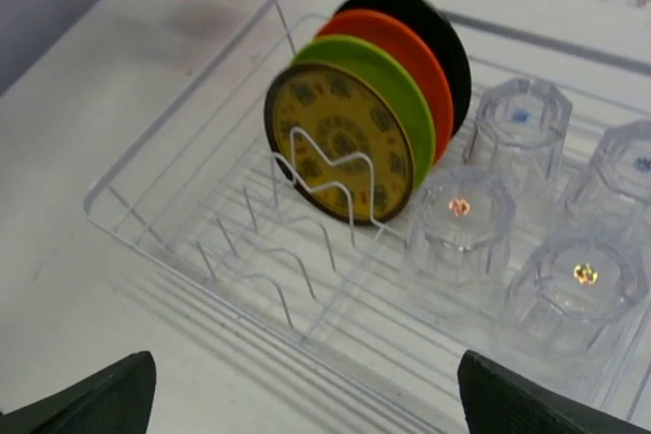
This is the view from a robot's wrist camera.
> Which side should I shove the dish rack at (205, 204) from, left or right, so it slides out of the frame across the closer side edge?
right
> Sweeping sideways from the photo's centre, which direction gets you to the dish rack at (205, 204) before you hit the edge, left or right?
left
